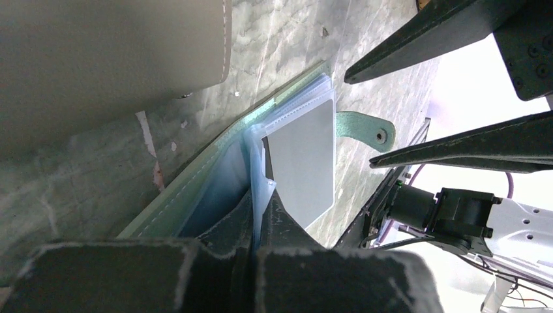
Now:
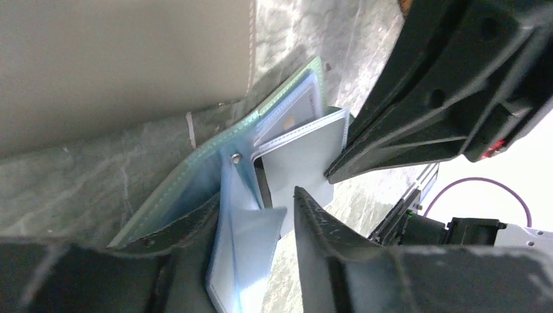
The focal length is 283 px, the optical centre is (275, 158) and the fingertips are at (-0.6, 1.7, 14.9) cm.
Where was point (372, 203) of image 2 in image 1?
[363, 179]
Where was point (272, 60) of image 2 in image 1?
[255, 26]
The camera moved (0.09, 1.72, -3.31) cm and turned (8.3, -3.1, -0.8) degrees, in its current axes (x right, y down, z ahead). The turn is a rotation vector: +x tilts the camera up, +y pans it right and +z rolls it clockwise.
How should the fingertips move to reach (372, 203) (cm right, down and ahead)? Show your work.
Same point in image 1: (363, 179)
Lens distortion: small
Without the rotation = (363, 179) rotated by (-8.3, 3.1, 0.8) degrees = (382, 223)
Parallax in y = 223 - 203 = 20 px
Pixels from centre = 223 - 158 = 65 px
Depth = (focal length · move down - pixels from centre · move ahead) / parallax = (283 · 1.72 - 65 · (-3.31)) / 20 = (486.76 - (-215.15)) / 20 = 701.91 / 20 = 35.1 cm
Right of the camera = (x - centre x) · depth / focal length = (372 - 275) · 35.1 / 283 = 12.0 cm
Down from the camera = (y - centre y) · depth / focal length = (203 - 158) · 35.1 / 283 = 5.6 cm
From the fingertips = (right, down, depth) - fingertips = (12.0, 5.6, 35.1) - (-0.6, 1.7, 14.9) = (12.6, 3.9, 20.2) cm
Between the fingers? no
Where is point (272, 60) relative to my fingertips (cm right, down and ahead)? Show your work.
Same point in image 1: (255, 26)
Lens distortion: small
Without the rotation = (255, 26) rotated by (-8.3, 3.1, 0.8) degrees = (272, 73)
Parallax in y = 73 - 60 = 13 px
Pixels from centre = 73 - 158 = -85 px
Depth = (focal length · move down - pixels from centre · move ahead) / parallax = (283 · 1.72 - (-85) · (-3.31)) / 13 = (486.76 - 281.35) / 13 = 205.41 / 13 = 15.8 cm
Right of the camera = (x - centre x) · depth / focal length = (272 - 275) · 15.8 / 283 = -0.2 cm
Down from the camera = (y - centre y) · depth / focal length = (60 - 158) · 15.8 / 283 = -5.5 cm
From the fingertips = (right, down, depth) - fingertips = (-0.2, -5.5, 15.8) - (-0.6, 1.7, 14.9) = (0.4, -7.2, 0.9) cm
Between the fingers? no
